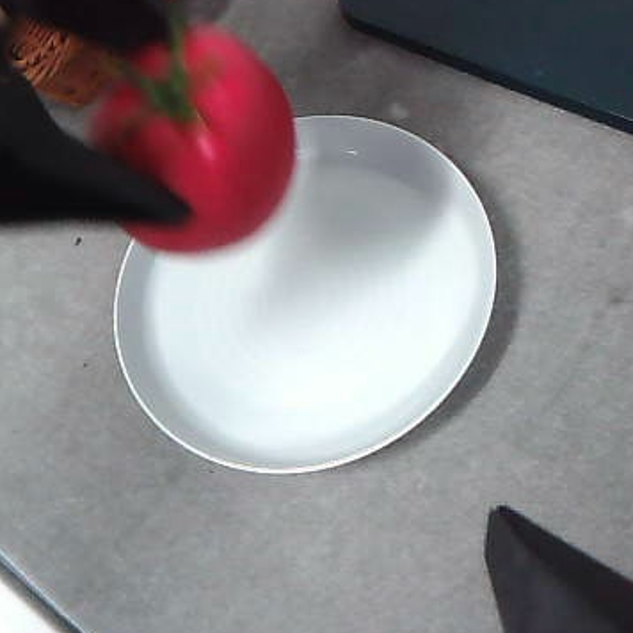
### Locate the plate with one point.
(368,347)

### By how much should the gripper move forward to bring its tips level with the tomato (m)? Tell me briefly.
Depth-wise, along the approach, the tomato lies in front of the fingers by 0.154m.

